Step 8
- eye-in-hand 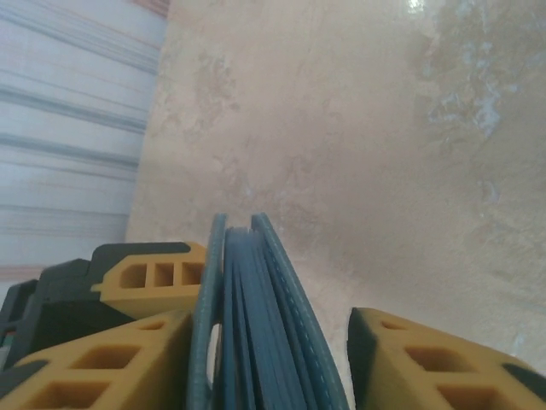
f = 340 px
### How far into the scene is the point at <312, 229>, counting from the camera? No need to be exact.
Roughly 281 mm.

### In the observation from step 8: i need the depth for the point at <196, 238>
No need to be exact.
Roughly 425 mm.

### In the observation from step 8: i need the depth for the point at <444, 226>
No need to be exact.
Roughly 203 mm.

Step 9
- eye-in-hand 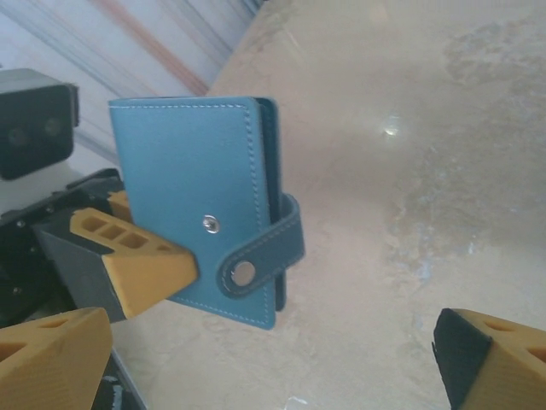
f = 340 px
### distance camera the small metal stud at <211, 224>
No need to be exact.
Roughly 144 mm.

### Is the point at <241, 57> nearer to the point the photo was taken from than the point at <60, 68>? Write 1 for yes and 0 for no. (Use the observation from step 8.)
1

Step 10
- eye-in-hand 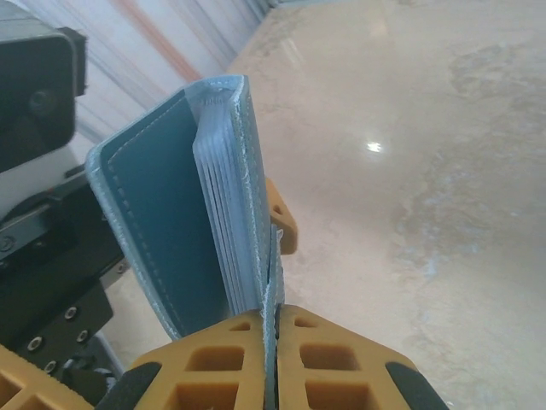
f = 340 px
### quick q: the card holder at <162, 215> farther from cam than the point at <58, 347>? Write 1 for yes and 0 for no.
0

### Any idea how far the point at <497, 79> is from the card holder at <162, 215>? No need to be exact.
Roughly 430 mm.

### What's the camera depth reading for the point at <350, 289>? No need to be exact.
Roughly 350 mm.

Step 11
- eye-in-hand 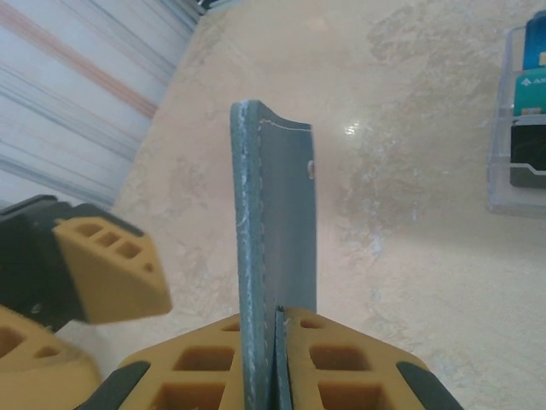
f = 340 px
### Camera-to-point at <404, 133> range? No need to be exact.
Roughly 332 mm.

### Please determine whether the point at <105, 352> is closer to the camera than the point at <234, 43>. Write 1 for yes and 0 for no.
1

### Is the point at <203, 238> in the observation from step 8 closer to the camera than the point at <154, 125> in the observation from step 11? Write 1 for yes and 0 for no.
1

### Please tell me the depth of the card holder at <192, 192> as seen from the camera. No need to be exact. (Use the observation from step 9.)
Roughly 142 mm.

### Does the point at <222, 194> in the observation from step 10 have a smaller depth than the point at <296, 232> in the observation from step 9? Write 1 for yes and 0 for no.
1

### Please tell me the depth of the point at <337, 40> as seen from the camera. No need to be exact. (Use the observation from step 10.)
Roughly 566 mm.

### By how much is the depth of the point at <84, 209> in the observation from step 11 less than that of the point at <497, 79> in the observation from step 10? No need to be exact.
205 mm.

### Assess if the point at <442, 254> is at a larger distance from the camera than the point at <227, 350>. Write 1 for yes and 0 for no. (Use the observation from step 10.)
1

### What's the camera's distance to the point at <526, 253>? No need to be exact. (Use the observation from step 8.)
Roughly 171 mm.

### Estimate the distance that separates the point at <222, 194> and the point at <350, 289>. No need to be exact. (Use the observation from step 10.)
Roughly 293 mm.

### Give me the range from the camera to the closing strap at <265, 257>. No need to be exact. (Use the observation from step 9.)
Roughly 129 mm.

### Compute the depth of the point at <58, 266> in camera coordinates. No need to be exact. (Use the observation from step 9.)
Roughly 159 mm.

